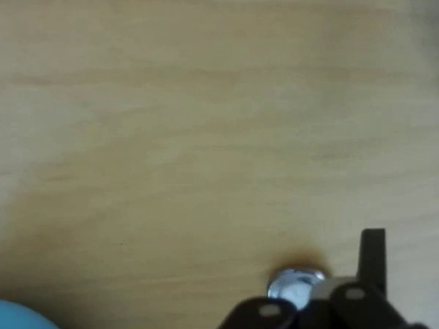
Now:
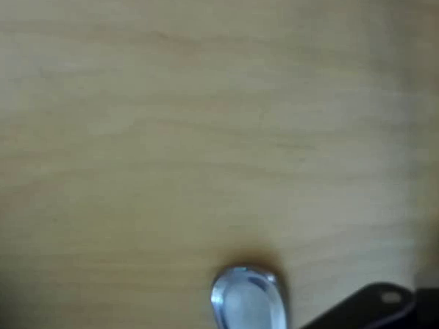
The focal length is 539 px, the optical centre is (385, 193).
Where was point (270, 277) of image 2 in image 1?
[318, 274]
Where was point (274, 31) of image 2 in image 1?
[304, 55]
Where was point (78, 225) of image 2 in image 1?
[142, 247]
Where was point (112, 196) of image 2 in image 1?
[171, 218]
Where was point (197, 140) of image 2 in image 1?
[243, 161]
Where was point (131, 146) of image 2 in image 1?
[184, 172]
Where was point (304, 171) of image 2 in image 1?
[342, 177]
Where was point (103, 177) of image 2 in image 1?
[161, 202]
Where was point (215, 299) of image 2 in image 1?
hidden
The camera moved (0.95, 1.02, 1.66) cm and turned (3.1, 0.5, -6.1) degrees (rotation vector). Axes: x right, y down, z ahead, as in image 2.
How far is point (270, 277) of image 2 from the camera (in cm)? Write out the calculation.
Same point in image 1: (318, 274)
Lens distortion: small
Corrected for the turn = (318, 274) rotated by (-3.1, -0.5, 6.1) degrees = (303, 296)
Shift in x = 303 - 270 = 33 px
Pixels from centre = 303 - 385 = -82 px
Depth = (focal length * move right - pixels from centre * move ahead) / shift = (539 * 0.95 - (-82) * 1.66) / 33 = (512.05 - (-136.12)) / 33 = 648.17 / 33 = 19.6 cm
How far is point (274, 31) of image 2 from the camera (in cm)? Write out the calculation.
Same point in image 1: (304, 55)
Lens distortion: small
Corrected for the turn = (304, 55) rotated by (-3.1, -0.5, 6.1) degrees = (314, 78)
Shift in y = 78 - 31 = 47 px
Pixels from centre = 78 - 193 = -115 px
Depth = (focal length * move down - pixels from centre * move ahead) / shift = (539 * 1.02 - (-115) * 1.66) / 47 = (549.78 - (-190.9)) / 47 = 740.68 / 47 = 15.8 cm
